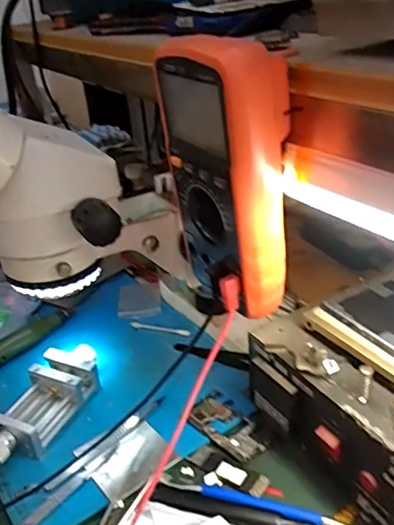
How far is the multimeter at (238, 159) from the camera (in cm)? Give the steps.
Edges: (227, 37), (247, 316)
Physical size ≈ 18.5 cm
Size in the image = √((247 − 227)² + (316 − 37)²) = 280 px
Focal length ≈ 520 px
Depth = focal length × physical size ÷ size in the image = 520 × 18.5 ÷ 280 = 34.4 cm
